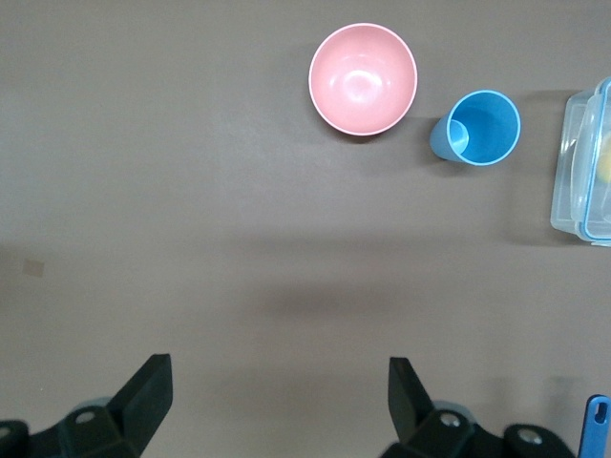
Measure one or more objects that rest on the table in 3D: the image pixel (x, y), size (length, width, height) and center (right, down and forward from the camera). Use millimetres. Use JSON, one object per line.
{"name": "blue plastic cup", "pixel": [483, 127], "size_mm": [85, 84, 106], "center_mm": [203, -121, 469]}
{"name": "pink bowl", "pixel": [363, 77], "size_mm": [132, 130, 51], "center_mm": [73, -192, 490]}

